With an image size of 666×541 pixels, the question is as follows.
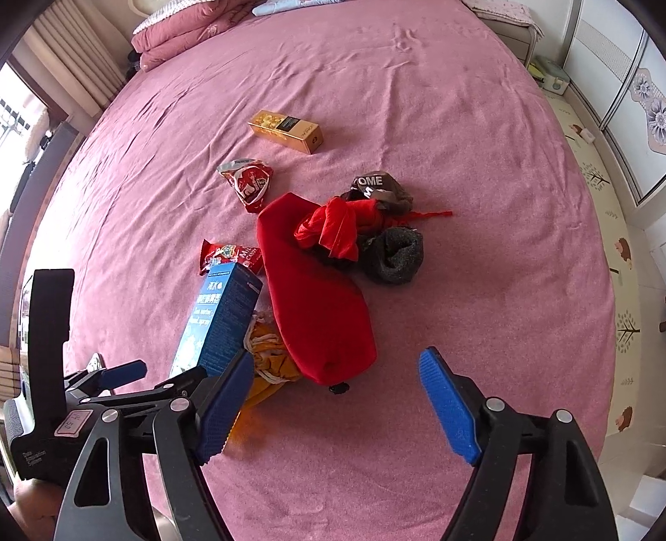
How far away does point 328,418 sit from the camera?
0.242 m

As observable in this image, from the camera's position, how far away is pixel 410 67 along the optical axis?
0.410 metres

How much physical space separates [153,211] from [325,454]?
19.01 inches

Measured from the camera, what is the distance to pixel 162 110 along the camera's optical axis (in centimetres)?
57.6

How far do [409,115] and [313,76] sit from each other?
242mm

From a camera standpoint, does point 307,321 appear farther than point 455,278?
No

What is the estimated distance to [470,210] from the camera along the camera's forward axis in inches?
11.42

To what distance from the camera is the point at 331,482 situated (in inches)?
8.43

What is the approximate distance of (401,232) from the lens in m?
0.226

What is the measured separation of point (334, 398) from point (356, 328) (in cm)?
8.2

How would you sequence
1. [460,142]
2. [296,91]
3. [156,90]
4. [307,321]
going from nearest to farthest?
[307,321] → [460,142] → [296,91] → [156,90]

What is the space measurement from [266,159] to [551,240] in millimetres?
430

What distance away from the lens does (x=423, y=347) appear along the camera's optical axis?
0.249 meters

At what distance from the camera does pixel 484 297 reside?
255mm

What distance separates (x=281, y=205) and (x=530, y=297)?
29.6 cm

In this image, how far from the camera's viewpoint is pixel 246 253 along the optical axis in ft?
0.976

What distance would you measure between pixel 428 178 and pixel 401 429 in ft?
0.978

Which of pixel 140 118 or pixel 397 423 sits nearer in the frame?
pixel 397 423

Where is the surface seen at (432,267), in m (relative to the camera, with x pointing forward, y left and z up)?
(0.276, -0.109, 0.004)

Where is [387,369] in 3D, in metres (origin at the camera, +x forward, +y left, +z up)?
(0.249, -0.055, -0.099)

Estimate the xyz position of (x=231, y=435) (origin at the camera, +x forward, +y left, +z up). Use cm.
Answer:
(25.4, 12.2, -19.4)

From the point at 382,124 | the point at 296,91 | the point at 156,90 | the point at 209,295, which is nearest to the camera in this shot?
the point at 209,295

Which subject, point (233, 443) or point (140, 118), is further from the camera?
point (140, 118)
